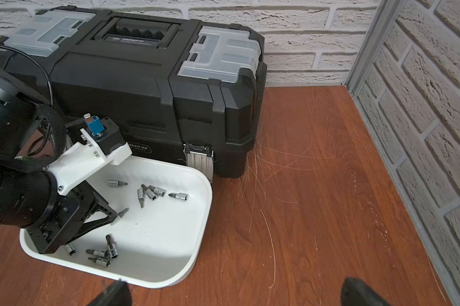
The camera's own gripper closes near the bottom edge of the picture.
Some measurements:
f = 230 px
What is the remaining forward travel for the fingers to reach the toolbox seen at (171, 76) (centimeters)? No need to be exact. 25 cm
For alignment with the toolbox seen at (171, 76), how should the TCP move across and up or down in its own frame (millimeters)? 90 mm left, 53 mm up
